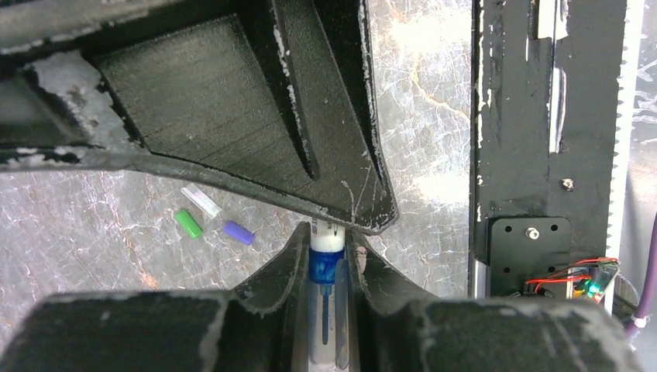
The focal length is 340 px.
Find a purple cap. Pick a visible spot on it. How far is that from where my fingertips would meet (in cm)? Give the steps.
Where the fingertips would meet: pixel (329, 229), depth ≈ 14.9 cm
Purple cap: pixel (238, 232), depth ≈ 33.1 cm
Forward = object depth − fingertip depth = 33.1 − 14.9 = 18.2 cm
Right of the fingertips ≈ -9.2 cm
Down from the fingertips ≈ 2.7 cm
Total distance = √(forward² + right² + down²) = √(18.2² + (-9.2)² + 2.7²) = 20.6 cm
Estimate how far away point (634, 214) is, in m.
0.298
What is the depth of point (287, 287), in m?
0.079
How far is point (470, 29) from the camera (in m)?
0.286
